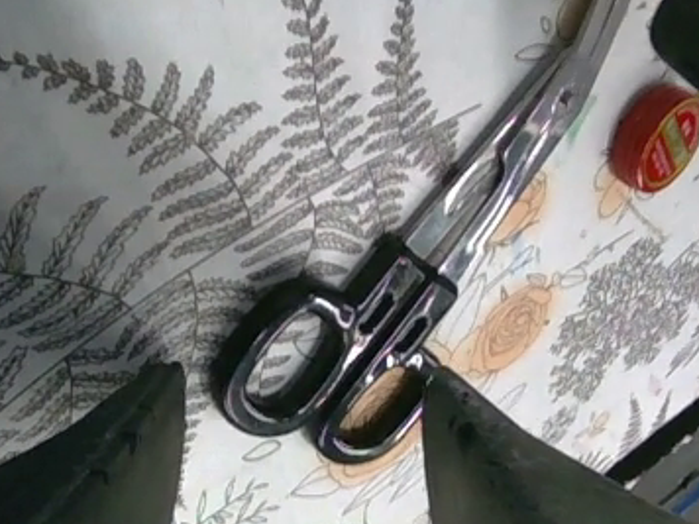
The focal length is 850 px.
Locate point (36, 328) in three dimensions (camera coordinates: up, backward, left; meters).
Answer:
(-0.010, -0.127, 0.048)

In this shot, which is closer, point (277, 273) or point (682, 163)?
point (277, 273)

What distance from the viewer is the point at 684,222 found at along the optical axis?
0.250 meters

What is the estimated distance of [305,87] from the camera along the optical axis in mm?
136

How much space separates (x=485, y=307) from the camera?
205 mm

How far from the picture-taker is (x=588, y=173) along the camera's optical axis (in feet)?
0.666

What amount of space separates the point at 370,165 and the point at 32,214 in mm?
62

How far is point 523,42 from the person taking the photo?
0.164 meters

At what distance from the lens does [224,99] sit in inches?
5.02

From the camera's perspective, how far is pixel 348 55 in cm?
13.9

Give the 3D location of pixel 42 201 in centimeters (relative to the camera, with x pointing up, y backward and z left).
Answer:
(0.9, -11.7, 4.3)

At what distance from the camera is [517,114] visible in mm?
174

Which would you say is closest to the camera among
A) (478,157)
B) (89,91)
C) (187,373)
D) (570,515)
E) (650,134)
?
(570,515)

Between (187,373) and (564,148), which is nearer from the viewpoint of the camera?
(187,373)

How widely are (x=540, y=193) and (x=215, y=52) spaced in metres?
0.097

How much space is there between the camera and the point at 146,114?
4.73 inches

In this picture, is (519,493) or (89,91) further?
(89,91)

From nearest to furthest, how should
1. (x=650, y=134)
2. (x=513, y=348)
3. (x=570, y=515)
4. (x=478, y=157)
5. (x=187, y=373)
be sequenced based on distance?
(x=570, y=515) < (x=187, y=373) < (x=478, y=157) < (x=650, y=134) < (x=513, y=348)

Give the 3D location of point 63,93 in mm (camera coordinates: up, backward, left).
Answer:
(22, -111, 38)

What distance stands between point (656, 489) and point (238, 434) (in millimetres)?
260

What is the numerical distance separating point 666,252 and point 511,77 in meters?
0.111

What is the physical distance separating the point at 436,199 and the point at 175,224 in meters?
0.059

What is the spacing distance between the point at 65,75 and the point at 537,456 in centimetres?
7.7
